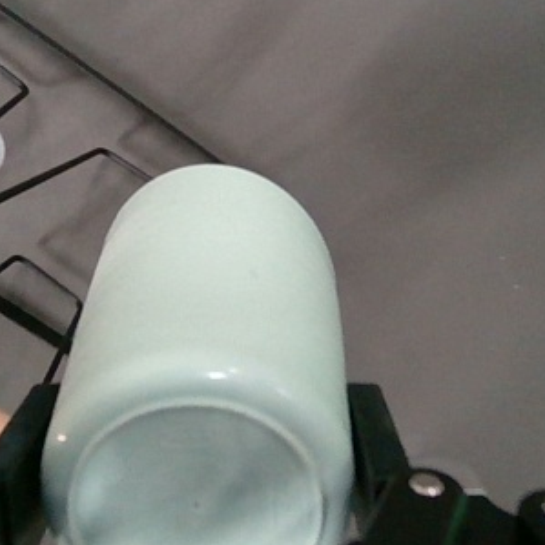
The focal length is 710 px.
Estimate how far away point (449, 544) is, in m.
0.10
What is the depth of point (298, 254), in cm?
17.0
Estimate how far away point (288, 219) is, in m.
0.19
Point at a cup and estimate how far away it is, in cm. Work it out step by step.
Position in the image: (199, 471)
Endpoints: (62, 388), (345, 388)
Apparent span = 345 - 62 = 283 px
Physical span ≈ 5.3 cm
Distance = focal length · physical span / apparent span = 710 · 5.3 / 283 = 13.3 cm
